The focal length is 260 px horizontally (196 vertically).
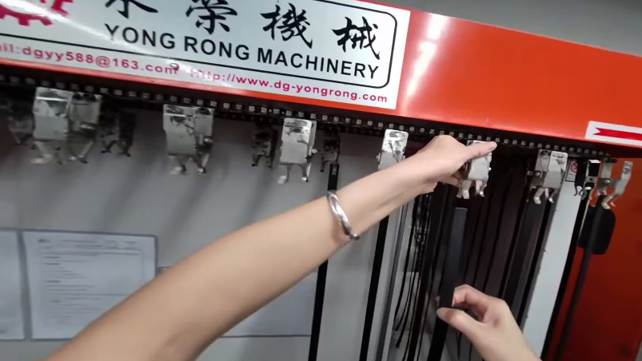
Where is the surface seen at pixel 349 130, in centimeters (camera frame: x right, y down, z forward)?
(4.5, -10.8, 43.3)

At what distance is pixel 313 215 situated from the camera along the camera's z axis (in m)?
0.214

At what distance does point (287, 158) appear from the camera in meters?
0.299

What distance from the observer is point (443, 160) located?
0.214 meters

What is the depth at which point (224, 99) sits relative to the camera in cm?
34.5

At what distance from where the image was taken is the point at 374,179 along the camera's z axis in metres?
0.218

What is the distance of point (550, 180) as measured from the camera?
0.241m

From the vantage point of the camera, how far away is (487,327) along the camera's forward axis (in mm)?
218

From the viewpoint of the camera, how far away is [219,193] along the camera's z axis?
25.71 inches

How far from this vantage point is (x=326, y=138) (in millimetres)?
459

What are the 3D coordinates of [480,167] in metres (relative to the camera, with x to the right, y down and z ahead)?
(0.174, -0.021, 0.253)

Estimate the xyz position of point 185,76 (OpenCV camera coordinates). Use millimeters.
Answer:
(-122, -137, 330)
